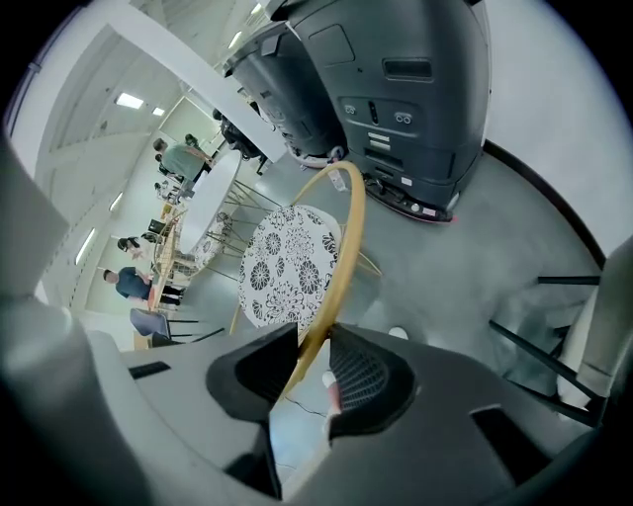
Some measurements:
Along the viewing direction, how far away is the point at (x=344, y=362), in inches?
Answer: 3.6 in or so.
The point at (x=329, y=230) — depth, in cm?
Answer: It's roughly 38.0 cm from the lens.
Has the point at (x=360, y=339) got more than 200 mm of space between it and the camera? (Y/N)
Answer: N
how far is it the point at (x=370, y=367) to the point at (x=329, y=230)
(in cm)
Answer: 33.5 cm or so.
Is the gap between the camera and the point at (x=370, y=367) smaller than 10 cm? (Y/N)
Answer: Y
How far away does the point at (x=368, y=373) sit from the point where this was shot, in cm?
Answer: Roughly 6.7 cm.
